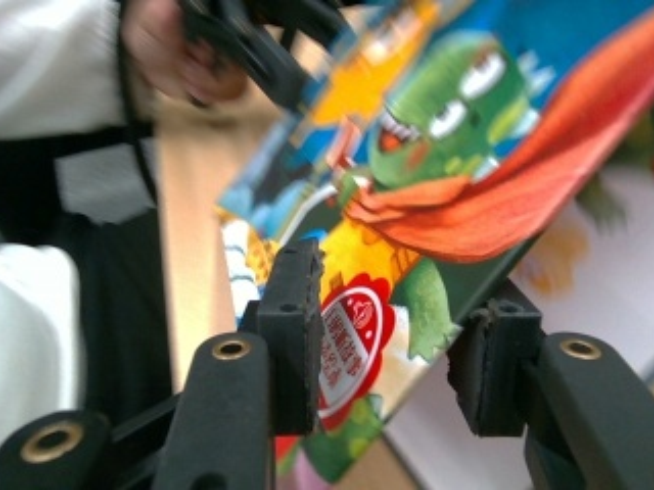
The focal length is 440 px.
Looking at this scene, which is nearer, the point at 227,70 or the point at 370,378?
the point at 370,378

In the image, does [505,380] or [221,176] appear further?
[221,176]

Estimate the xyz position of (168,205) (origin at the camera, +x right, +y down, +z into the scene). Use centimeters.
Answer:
(-10.0, -2.5, 28.4)

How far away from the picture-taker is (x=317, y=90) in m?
0.21

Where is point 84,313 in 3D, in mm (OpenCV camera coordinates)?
(-160, 45, 297)

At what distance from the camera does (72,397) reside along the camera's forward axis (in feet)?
0.81

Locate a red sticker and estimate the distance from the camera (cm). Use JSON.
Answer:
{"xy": [348, 341], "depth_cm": 10.6}

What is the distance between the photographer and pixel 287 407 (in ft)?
0.25

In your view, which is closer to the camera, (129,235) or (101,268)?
(101,268)

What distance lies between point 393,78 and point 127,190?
1.29 metres

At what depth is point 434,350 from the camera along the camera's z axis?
0.274ft

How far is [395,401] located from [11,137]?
0.42 m

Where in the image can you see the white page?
[644,276]

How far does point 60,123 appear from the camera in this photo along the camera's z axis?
36.5 centimetres

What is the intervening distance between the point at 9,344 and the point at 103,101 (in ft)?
0.68

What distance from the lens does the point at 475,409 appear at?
3.11 inches

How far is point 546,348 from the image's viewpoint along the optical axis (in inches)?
2.75

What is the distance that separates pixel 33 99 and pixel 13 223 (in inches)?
6.34

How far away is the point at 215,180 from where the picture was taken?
29.9 cm
